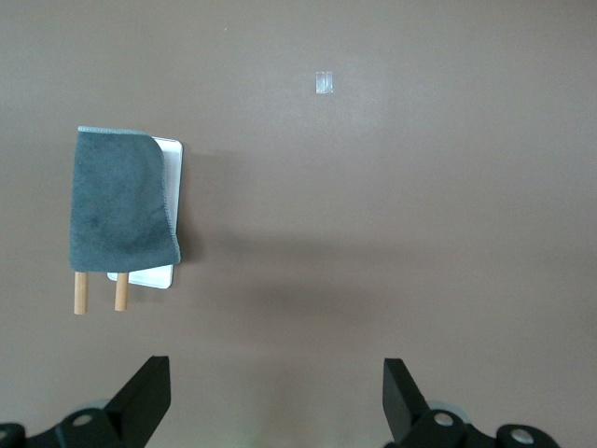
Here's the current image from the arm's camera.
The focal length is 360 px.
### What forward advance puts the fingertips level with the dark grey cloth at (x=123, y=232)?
~0.304 m

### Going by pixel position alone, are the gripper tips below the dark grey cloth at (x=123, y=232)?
yes

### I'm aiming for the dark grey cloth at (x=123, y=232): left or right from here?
left

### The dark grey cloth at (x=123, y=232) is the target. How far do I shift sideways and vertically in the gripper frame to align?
left by 0.220 m and up by 0.029 m

